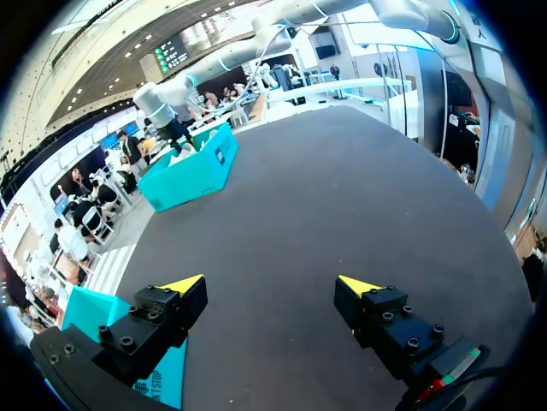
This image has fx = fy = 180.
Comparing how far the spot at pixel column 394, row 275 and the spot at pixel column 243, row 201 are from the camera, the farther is the spot at pixel column 243, row 201.
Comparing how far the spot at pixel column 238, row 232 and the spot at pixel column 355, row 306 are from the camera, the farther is the spot at pixel column 238, row 232.
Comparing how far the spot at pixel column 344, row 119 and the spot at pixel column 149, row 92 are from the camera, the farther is the spot at pixel column 344, row 119.
